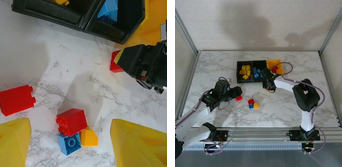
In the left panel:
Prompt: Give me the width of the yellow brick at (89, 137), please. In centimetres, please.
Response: Around 3.0 centimetres.

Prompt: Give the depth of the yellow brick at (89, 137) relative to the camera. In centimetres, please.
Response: Around 23.7 centimetres.

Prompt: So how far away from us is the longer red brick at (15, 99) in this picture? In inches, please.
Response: Around 6.9 inches.

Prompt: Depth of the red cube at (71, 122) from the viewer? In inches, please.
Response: Around 8.6 inches.

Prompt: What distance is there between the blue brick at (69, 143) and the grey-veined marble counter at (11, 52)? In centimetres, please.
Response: Around 17.3 centimetres.

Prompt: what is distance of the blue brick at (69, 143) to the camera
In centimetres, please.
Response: Around 22.6 centimetres.

